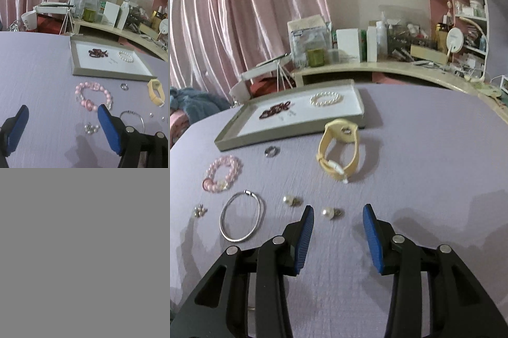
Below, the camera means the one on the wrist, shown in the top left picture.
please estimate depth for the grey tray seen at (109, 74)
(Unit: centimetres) 30.6 centimetres
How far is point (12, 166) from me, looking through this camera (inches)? 4.6 inches
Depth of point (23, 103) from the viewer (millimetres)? 203 millimetres
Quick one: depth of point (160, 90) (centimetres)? 31.3 centimetres
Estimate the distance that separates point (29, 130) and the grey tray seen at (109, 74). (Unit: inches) 9.2 inches
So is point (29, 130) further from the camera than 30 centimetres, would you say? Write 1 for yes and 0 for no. 0
